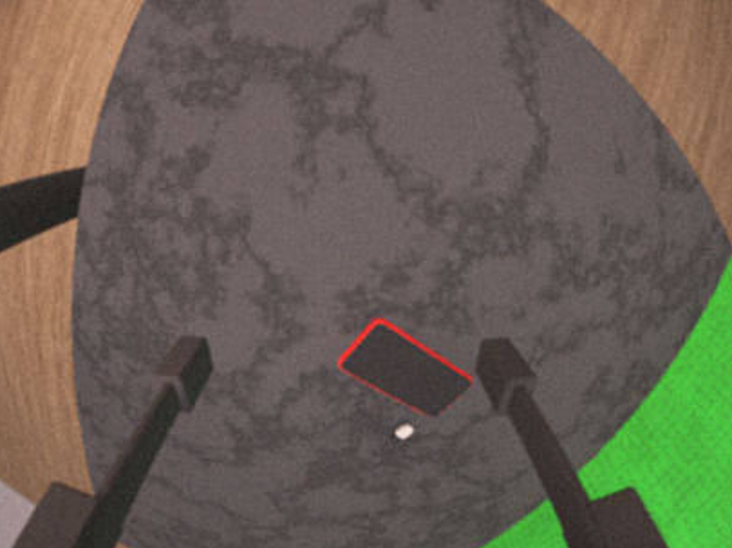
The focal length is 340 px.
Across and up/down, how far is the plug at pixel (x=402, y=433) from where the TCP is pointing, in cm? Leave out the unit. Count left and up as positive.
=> -7.1, -25.1
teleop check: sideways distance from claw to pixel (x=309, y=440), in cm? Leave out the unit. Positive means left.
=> +4.2
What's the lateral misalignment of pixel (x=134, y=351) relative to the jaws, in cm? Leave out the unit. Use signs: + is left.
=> +24.2
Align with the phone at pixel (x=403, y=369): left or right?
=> right
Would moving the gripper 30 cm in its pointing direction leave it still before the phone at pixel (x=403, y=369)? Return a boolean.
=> false
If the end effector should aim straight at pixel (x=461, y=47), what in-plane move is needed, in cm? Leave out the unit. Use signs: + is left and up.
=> -9.8, +15.8
